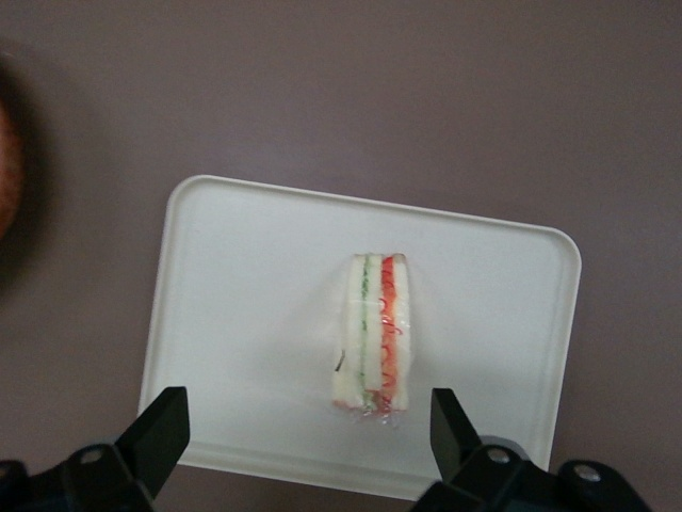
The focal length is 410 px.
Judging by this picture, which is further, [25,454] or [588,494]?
[25,454]

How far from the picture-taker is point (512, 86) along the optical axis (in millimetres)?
380

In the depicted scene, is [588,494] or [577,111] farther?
[577,111]

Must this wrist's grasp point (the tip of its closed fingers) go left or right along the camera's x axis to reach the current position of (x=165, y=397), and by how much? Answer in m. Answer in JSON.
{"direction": "left", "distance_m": 0.047}

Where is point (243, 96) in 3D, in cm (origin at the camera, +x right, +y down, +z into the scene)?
(-9.4, -15.4, 38.3)

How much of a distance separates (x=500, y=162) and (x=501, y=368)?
190 mm

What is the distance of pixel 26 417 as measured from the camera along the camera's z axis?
38.8 cm

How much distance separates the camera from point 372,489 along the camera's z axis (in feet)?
1.258

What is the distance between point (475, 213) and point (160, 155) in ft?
0.979

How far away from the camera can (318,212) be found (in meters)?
0.381

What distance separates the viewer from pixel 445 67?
1.251 feet

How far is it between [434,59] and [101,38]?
311 mm

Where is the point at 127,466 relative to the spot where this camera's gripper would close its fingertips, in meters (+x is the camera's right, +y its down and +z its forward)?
(-0.045, 0.002, -0.055)

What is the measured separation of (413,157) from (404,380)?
20.0 centimetres

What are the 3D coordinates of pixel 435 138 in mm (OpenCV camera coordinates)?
(85, -114, 382)

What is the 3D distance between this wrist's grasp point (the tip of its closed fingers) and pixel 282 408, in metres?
0.239

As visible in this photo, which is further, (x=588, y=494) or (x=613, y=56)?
(x=613, y=56)

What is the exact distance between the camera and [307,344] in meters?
0.383

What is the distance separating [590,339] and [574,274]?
0.208 feet

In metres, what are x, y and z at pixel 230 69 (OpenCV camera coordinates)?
(-0.106, -0.179, 0.383)

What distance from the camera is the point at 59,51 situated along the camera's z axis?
38.4cm

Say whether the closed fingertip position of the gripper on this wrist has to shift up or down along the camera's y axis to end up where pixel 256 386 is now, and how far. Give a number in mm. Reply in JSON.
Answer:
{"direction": "down", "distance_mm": 64}

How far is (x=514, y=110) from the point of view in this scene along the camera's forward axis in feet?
1.249

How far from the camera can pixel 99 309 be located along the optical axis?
0.386m

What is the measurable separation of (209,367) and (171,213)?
146 millimetres
